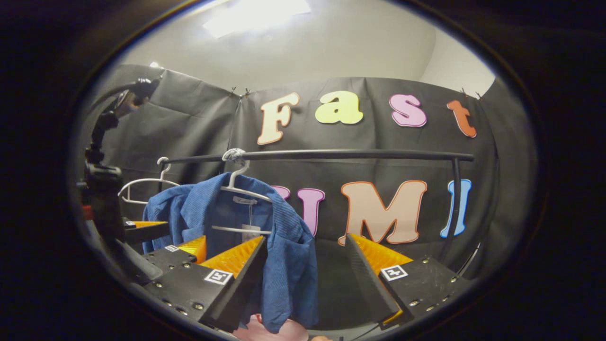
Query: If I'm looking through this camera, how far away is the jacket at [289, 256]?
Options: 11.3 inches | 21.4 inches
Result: 11.3 inches
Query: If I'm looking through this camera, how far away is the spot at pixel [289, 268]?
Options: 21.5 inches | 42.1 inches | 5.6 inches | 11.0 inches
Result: 11.0 inches
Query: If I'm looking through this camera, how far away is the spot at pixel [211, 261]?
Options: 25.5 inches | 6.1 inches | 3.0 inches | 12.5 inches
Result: 3.0 inches
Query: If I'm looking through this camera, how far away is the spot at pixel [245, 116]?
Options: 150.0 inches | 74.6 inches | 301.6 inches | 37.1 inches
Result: 37.1 inches
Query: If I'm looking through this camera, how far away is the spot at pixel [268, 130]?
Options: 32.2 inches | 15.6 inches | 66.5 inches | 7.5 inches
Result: 32.2 inches
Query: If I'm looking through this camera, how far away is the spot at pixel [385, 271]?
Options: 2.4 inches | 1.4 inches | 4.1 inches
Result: 2.4 inches
